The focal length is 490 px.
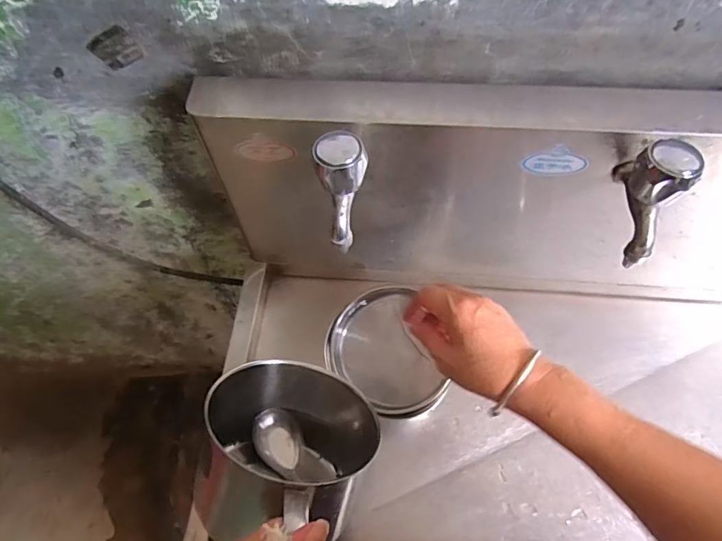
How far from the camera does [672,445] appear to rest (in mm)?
312

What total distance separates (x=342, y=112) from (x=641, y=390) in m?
0.48

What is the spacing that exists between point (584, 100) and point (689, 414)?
38.5 cm

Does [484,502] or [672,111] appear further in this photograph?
[484,502]

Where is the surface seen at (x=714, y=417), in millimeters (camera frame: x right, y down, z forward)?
(408, 169, 561)

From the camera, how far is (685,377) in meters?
0.59

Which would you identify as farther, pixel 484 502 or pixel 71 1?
pixel 484 502

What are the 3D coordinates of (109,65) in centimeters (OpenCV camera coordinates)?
(-24.6, -20.0, 47.5)

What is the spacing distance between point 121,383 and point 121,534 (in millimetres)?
387

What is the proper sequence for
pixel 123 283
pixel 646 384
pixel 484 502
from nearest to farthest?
1. pixel 484 502
2. pixel 646 384
3. pixel 123 283

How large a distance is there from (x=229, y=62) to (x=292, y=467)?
0.39 meters

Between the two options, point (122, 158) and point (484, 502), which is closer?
point (484, 502)

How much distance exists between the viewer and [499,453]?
0.55 metres

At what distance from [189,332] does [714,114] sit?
1.02m

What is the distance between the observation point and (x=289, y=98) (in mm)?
455

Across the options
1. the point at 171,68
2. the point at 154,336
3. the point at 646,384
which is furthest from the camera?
the point at 154,336

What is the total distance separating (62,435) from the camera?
4.359ft

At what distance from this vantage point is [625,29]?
1.353 ft

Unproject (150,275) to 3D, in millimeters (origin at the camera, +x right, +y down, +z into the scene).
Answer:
(-368, 9, 851)

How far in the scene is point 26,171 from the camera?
62.6 centimetres

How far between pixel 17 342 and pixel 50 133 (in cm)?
89.8

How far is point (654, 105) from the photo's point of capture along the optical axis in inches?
17.27

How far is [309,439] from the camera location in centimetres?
47.5
